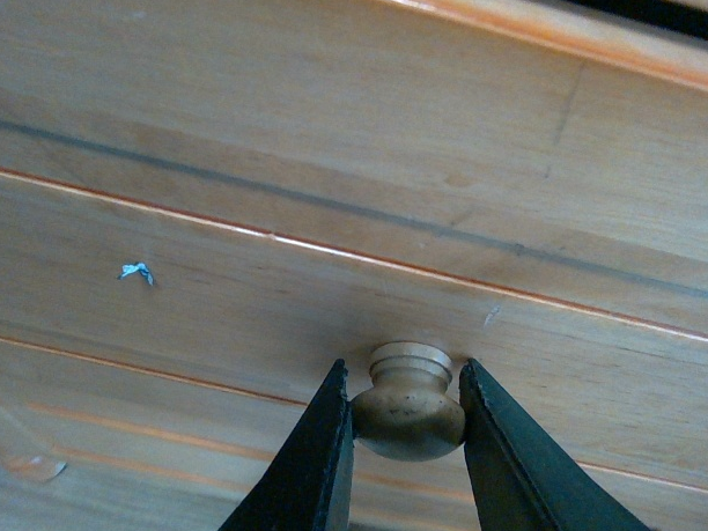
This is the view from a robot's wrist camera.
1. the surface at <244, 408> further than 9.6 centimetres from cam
Yes.
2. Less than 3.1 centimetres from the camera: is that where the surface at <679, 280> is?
No.
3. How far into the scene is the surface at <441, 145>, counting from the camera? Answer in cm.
6.2 centimetres.
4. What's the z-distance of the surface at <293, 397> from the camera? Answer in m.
0.124 metres.
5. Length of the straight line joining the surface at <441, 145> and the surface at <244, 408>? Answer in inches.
4.1 inches.
